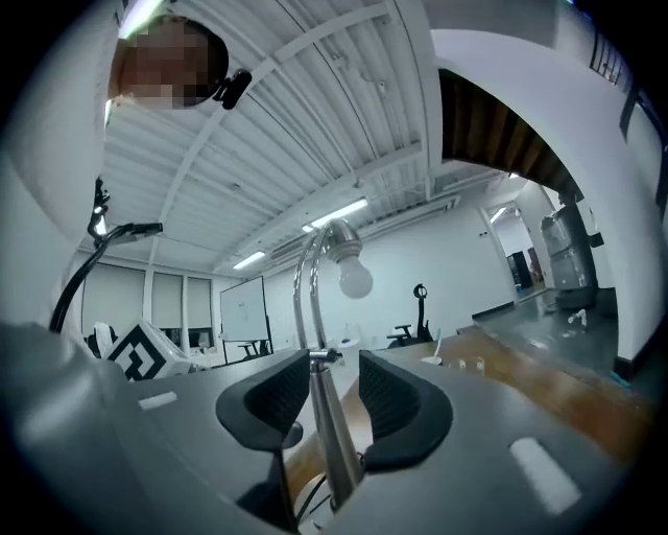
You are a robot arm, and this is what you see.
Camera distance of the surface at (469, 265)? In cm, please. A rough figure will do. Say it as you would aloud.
Two hundred forty centimetres
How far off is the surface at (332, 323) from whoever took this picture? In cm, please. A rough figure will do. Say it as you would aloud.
Three hundred forty-five centimetres
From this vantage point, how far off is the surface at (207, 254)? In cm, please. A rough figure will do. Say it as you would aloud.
Three hundred twenty centimetres
